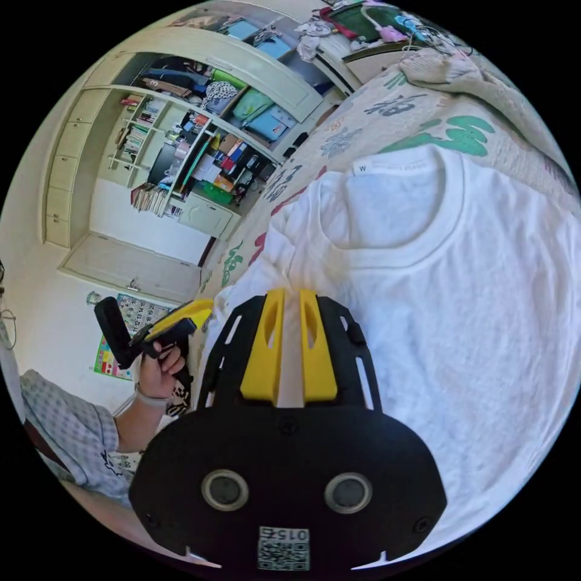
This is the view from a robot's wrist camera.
Query: Figure out whether the spot at (198, 356) or the spot at (395, 203) is nearer the camera.
Result: the spot at (395, 203)
Query: Between the spot at (428, 338) and the spot at (332, 304), which is nearer the lens?
Result: the spot at (428, 338)
Query: Work out how far the spot at (418, 362) is from the camera's viewpoint. Report lengths in inches.
Result: 2.6 inches
Query: Compute the depth of the spot at (180, 262) in camera coordinates. Report lengths in inches.
Result: 96.3 inches
Query: I need the actual distance from the spot at (198, 356) to the spot at (332, 304), not the on-screen one. Report lengths in inches.
Result: 12.1 inches
